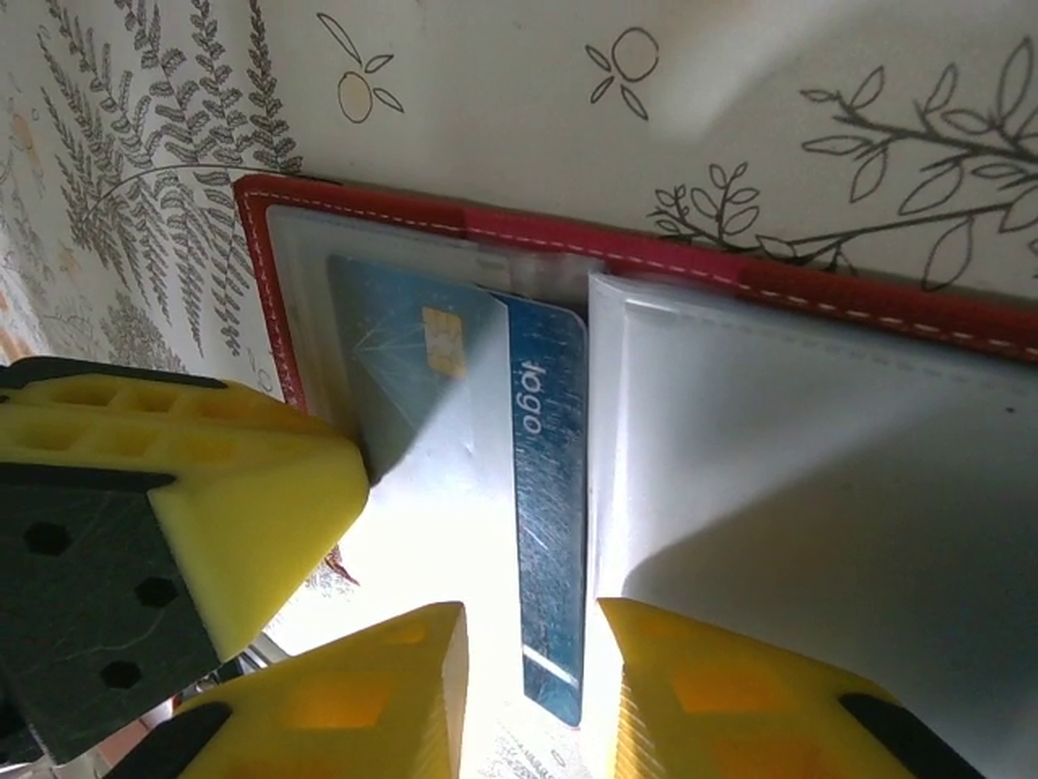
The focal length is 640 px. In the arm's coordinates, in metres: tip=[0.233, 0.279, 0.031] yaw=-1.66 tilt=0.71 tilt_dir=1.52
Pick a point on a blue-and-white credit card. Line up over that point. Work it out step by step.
Blue-and-white credit card: pixel (549, 487)
Where the gripper would land: (592, 572)
Offset right in the image ≈ -0.008 m
Offset up in the image ≈ 0.013 m
Image right, in the arm's axes = (cos(yaw), sin(yaw)) = (cos(-1.66), sin(-1.66)) = (-0.089, -0.996)
Image up, in the arm's axes = (-sin(yaw), cos(yaw)) = (0.996, -0.089)
Move = offset right * image right + offset up * image up = -0.008 * (-0.089, -0.996) + 0.013 * (0.996, -0.089) = (0.014, 0.007) m
New position = tip + move = (0.233, 0.279) + (0.014, 0.007) = (0.247, 0.286) m
Length of the move = sqrt(0.014^2 + 0.007^2) = 0.016 m
Lined up before moving (within 0.02 m)? 0.016 < 0.02, so yes
